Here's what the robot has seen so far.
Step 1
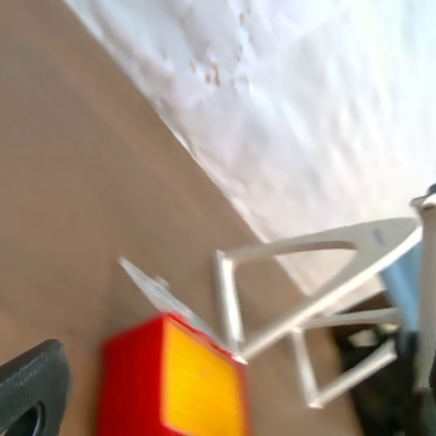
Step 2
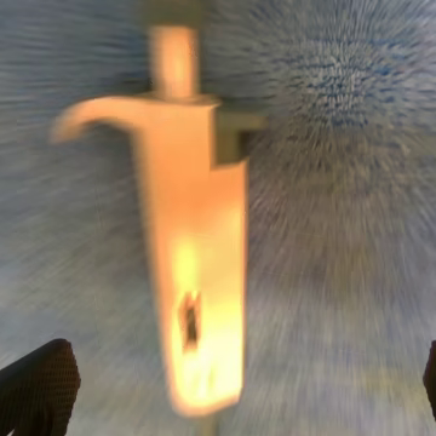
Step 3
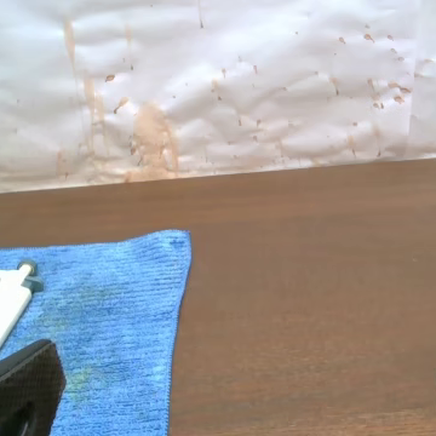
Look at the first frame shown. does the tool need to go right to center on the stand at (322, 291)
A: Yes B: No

A

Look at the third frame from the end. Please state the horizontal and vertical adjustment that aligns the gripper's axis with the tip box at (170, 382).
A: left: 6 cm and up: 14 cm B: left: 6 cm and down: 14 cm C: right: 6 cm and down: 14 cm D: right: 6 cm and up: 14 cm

B

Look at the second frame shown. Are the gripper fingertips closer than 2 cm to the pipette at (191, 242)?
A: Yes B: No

B

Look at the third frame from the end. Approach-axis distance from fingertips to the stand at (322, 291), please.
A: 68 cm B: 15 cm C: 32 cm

C

